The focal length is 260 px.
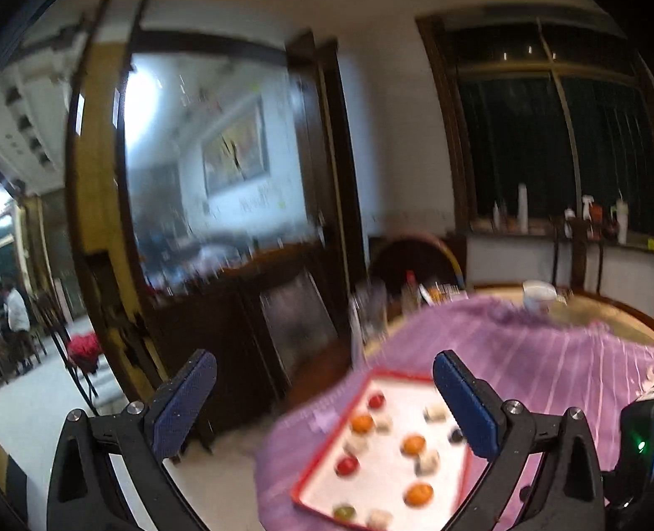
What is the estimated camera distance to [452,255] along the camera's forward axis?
1629mm

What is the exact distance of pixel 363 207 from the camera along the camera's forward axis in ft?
6.693

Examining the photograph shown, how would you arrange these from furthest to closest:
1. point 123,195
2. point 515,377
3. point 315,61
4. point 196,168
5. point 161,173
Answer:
point 315,61 > point 196,168 > point 161,173 > point 123,195 > point 515,377

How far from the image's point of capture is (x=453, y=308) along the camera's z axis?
0.584m

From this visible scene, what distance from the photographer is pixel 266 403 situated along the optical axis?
1270 mm

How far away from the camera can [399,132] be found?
1.663 meters

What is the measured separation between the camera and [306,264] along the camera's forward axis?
97.8 cm

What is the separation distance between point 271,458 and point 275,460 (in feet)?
0.038

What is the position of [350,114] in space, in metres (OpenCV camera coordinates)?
(0.192, -1.244, 1.852)

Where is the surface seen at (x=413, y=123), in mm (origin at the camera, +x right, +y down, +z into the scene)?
(616, -1022, 1577)

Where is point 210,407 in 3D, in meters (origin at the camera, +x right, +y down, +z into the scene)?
(-0.592, 0.714, 1.066)

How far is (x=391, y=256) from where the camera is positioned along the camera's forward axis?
1.947 meters

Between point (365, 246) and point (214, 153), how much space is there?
1358 mm

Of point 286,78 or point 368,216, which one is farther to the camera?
point 368,216

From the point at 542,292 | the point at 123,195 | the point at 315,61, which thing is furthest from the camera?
the point at 315,61

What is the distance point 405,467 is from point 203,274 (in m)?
1.185

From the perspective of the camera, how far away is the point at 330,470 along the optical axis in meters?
0.278

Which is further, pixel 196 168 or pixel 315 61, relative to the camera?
pixel 315 61

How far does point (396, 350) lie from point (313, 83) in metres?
1.741

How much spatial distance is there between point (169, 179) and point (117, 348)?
0.813 metres

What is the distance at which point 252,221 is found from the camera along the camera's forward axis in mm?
1417

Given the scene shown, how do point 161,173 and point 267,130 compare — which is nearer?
point 161,173

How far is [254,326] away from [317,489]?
507 mm
